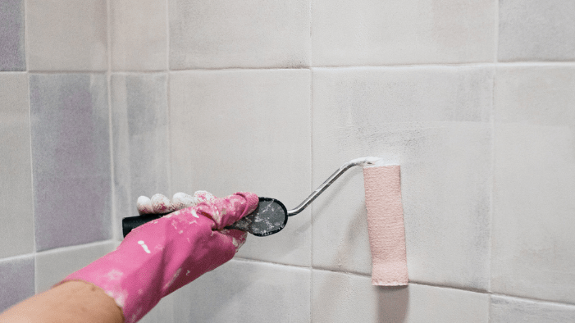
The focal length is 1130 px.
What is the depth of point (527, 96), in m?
0.957
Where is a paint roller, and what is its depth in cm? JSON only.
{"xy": [375, 217], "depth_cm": 103.4}
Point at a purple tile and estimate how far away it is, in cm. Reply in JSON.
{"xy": [70, 158], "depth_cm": 124.1}
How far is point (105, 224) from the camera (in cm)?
128.7
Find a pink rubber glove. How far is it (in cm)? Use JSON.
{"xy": [170, 255], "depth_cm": 92.5}
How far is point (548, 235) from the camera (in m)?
0.964
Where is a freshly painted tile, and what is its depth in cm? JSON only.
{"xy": [426, 157], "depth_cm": 101.9}
